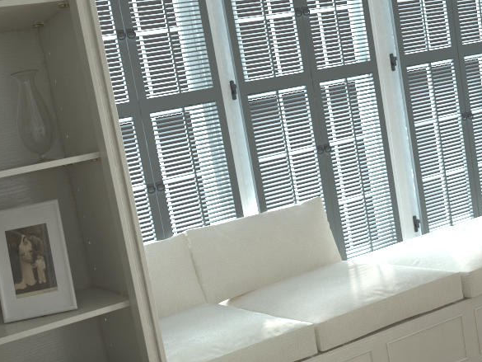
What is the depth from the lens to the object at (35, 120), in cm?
203.6
